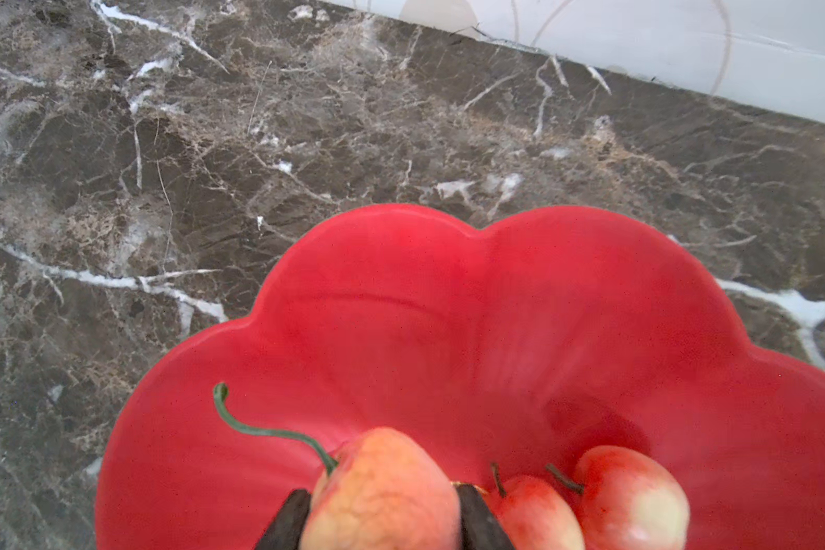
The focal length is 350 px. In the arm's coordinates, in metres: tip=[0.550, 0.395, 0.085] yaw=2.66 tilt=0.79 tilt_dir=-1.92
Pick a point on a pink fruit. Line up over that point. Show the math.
Pink fruit: at (380, 536)
Spot straight below the gripper: (384, 507)
Gap right in the picture ≈ 0.002 m
Gap up in the picture ≈ 0.000 m
Picture right, in the arm's axes = (cos(yaw), sin(yaw)) = (cos(2.66), sin(2.66)) = (-0.886, 0.463)
Picture up, in the arm's axes = (-sin(yaw), cos(yaw)) = (-0.463, -0.886)
Move = gap right · picture right + gap up · picture up = 0.002 · (-0.886, 0.463) + 0.000 · (-0.463, -0.886) = (-0.002, 0.001) m
Target = tip + move = (0.550, 0.395) + (-0.002, 0.001) = (0.548, 0.396) m
Length of the move = √((-0.002)² + 0.001²) = 0.002 m
Lined up before the move (within 0.02 m)? 0.002 < 0.02, so yes
